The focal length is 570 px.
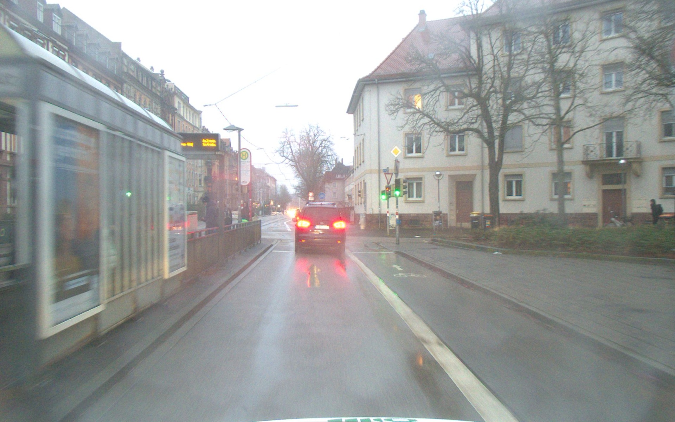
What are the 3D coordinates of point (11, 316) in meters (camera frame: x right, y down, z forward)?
(-2.46, 0.77, 4.21)

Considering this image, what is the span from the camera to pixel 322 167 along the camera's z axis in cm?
6868

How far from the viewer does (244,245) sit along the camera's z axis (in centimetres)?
1829

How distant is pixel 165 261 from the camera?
27.9ft

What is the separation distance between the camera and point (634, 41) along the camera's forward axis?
19.2ft

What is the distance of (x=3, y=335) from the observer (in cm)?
409

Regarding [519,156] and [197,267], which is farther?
[519,156]

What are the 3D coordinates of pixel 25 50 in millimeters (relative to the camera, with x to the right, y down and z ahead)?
(-2577, -1210, 4604)

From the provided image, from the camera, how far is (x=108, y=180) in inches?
235

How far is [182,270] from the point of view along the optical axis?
927 centimetres

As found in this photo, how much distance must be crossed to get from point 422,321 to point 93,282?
4209 millimetres

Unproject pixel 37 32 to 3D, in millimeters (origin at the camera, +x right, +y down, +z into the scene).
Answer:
(-2519, -1373, 4679)

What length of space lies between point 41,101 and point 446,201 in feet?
118

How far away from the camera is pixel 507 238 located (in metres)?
17.8

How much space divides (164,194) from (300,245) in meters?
11.3

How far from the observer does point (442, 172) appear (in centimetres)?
3931

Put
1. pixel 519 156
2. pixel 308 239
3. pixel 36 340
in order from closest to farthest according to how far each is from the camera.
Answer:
pixel 36 340, pixel 308 239, pixel 519 156

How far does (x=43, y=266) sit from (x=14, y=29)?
6.03 ft

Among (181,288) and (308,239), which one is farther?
(308,239)

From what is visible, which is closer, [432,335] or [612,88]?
[612,88]

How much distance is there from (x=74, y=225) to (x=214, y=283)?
6.35 meters

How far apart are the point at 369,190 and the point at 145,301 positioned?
3402cm

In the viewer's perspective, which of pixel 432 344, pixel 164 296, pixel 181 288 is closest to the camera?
pixel 432 344
